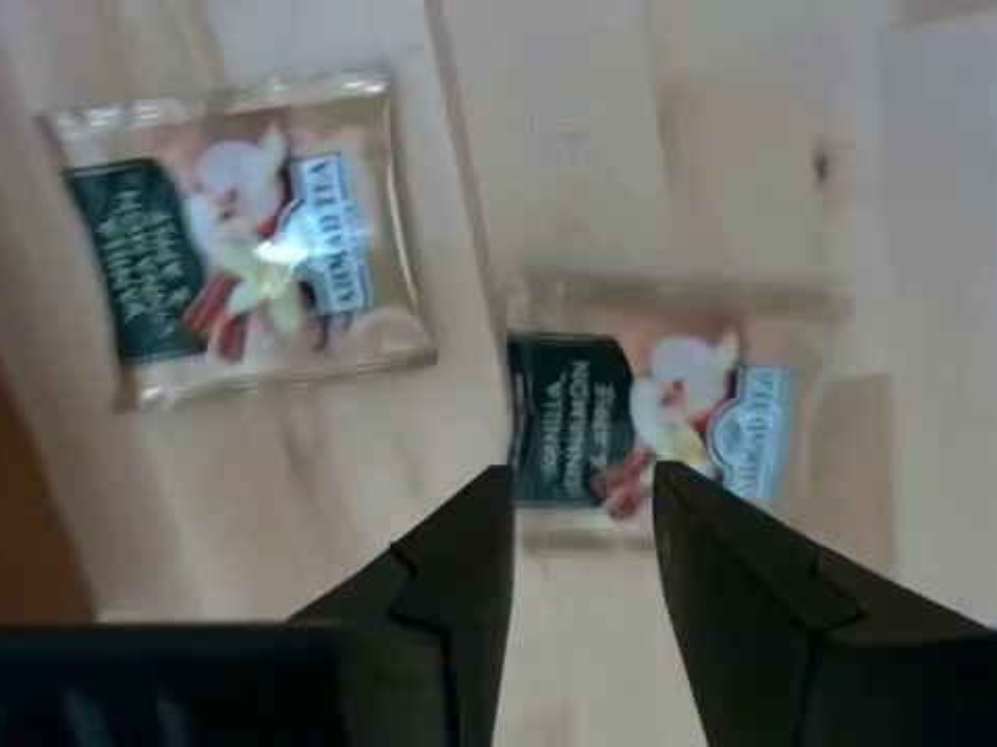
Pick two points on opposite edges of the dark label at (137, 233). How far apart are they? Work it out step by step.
True span ~ 4.2 cm
Opposite edges: (117, 165), (173, 356)
Span in pixels = sqrt((173 - 117)**2 + (356 - 165)**2) = 199 px
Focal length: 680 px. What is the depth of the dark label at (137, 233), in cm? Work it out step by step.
Depth = focal length * true span / span in pixels = 680 * 4.2 / 199 = 14.4 cm
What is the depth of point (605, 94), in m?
0.142
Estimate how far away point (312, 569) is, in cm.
17.2
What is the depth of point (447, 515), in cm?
8.4
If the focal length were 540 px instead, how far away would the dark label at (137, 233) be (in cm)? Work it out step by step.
Depth = focal length * true span / span in pixels = 540 * 4.2 / 199 = 11.4 cm
